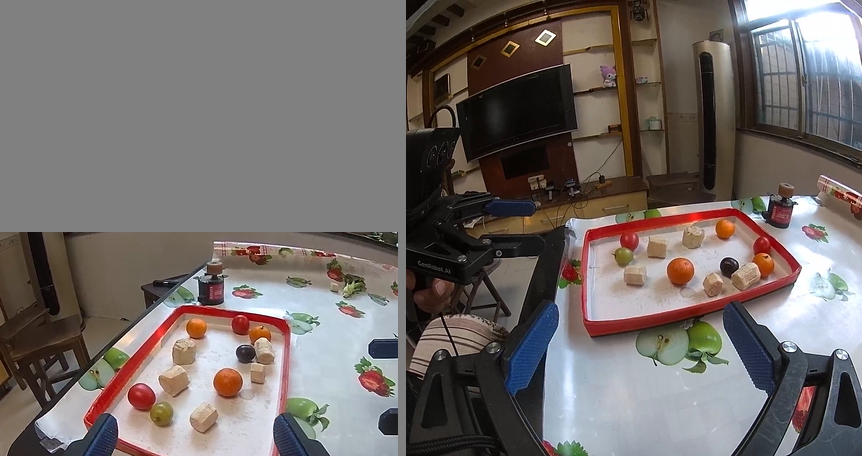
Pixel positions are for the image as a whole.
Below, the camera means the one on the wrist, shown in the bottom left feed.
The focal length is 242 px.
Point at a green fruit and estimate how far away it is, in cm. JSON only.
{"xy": [161, 414], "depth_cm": 25.5}
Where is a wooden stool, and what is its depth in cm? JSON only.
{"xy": [42, 338], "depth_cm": 101.9}
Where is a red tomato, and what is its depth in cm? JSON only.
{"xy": [141, 396], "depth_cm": 27.5}
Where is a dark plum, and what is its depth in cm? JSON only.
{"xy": [245, 354], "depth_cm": 34.5}
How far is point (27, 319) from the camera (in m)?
1.237
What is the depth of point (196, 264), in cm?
160.7
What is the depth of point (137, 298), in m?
1.934
